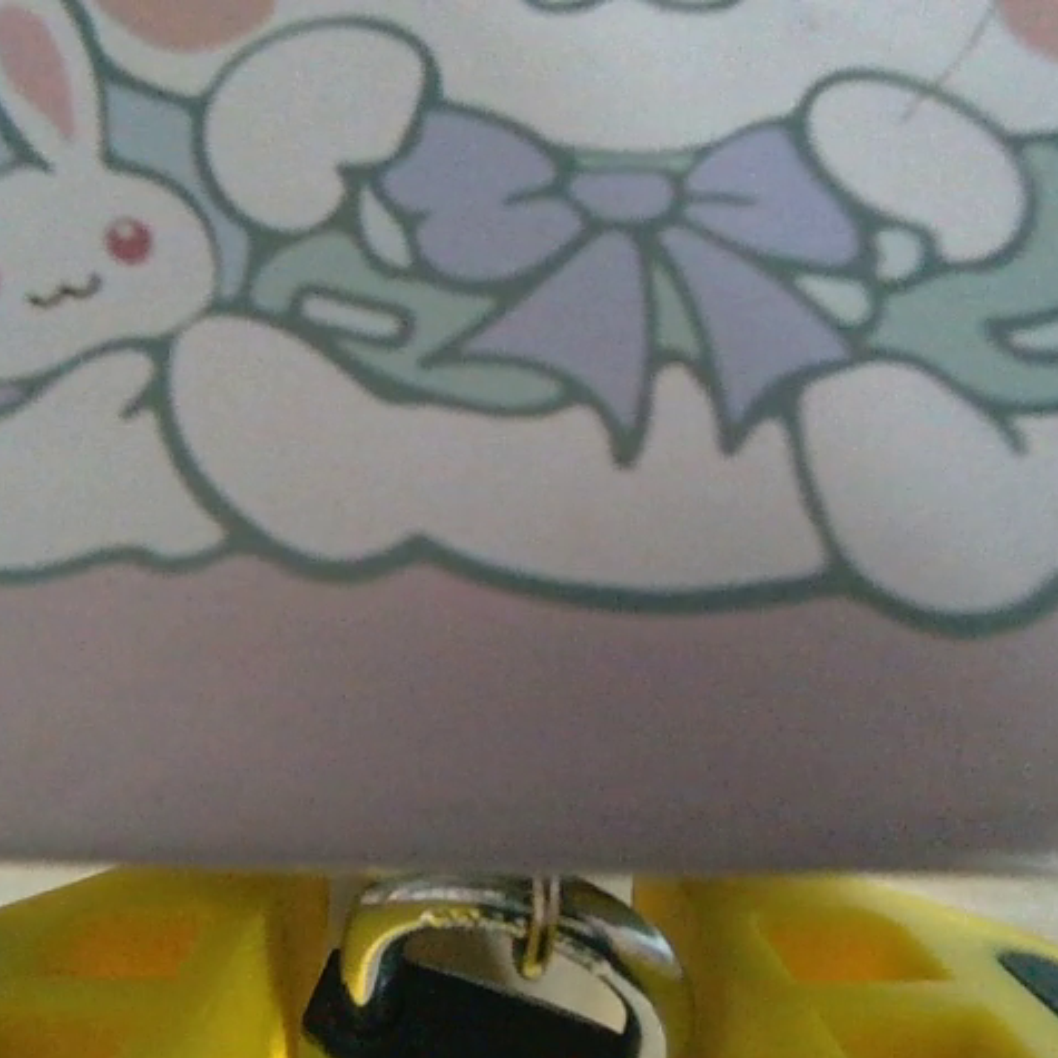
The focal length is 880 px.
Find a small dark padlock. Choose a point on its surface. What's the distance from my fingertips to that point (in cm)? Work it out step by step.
Where the fingertips would meet: pixel (480, 861), depth ≈ 9.4 cm
Small dark padlock: pixel (386, 1012), depth ≈ 7.6 cm
Ahead = object depth - fingertip depth = 7.6 - 9.4 = -1.8 cm
Right of the fingertips ≈ -0.8 cm
Down from the fingertips ≈ 0.7 cm
Distance = sqrt(ahead^2 + right^2 + down^2) = sqrt((-1.8)^2 + (-0.8)^2 + 0.7^2) = 2.1 cm
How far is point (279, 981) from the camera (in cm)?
7.4
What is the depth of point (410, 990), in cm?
7.7
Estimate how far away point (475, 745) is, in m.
0.058
